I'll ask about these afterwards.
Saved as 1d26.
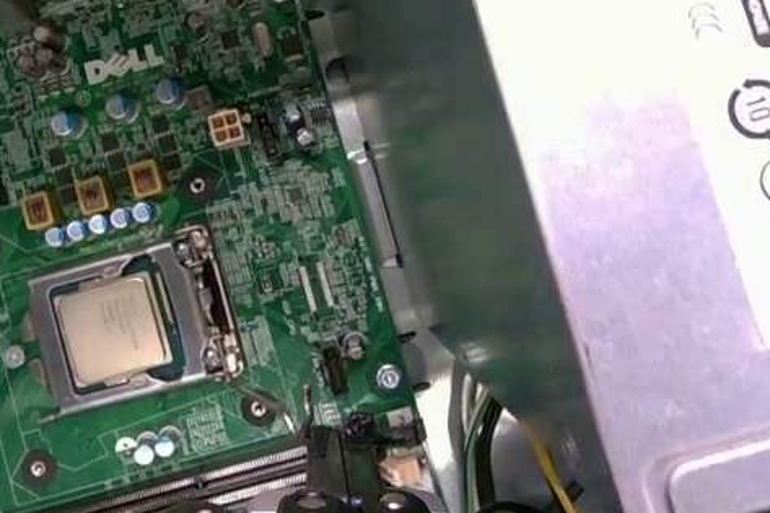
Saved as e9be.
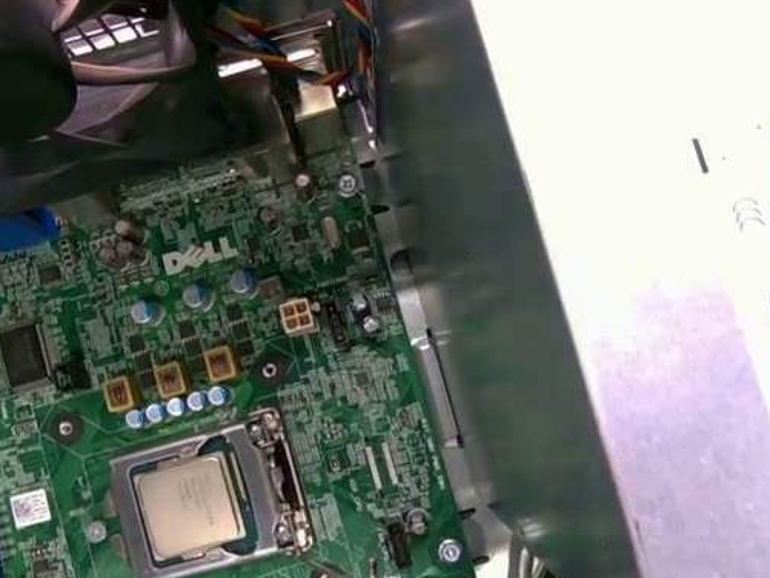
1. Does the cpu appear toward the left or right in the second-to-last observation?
left
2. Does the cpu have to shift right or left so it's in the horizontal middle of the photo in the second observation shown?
right
